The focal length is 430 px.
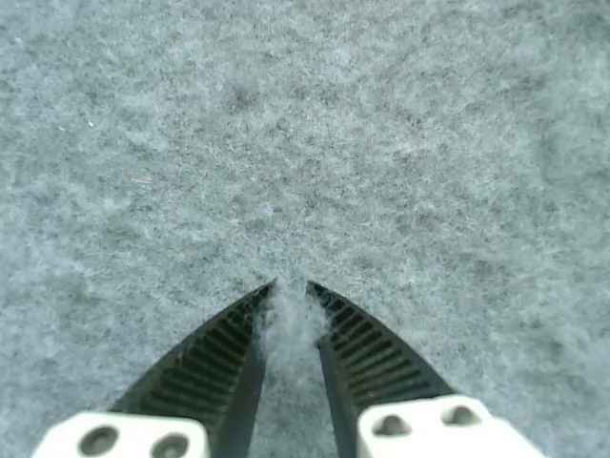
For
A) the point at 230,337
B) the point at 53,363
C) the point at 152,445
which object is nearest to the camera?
the point at 152,445

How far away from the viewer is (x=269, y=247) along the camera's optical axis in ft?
0.465

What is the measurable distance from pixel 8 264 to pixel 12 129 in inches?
1.82

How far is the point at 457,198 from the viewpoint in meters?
0.142

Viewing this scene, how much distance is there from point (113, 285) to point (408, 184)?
0.102m

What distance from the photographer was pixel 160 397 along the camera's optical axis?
8.4cm

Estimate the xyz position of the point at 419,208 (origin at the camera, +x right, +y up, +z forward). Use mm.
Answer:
(38, 6, 142)

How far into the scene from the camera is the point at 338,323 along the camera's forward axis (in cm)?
11.4

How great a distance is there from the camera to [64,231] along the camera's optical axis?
0.143 metres

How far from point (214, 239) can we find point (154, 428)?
0.249 feet

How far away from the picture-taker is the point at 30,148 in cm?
14.7

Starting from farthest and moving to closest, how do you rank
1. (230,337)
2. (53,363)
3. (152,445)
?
(53,363) > (230,337) > (152,445)

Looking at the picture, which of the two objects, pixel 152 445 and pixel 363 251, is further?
pixel 363 251

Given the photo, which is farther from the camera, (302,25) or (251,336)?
(302,25)

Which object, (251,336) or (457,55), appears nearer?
(251,336)

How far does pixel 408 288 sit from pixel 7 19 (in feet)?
0.553

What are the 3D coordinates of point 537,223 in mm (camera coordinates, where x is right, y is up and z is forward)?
(75, 1, 140)

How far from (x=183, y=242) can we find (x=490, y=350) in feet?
0.343

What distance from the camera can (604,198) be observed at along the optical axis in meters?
0.140

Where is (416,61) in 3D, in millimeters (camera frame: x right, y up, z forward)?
(38, 56, 146)

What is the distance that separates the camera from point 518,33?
0.480 feet

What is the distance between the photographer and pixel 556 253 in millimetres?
139

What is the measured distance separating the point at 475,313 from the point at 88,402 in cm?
12.6
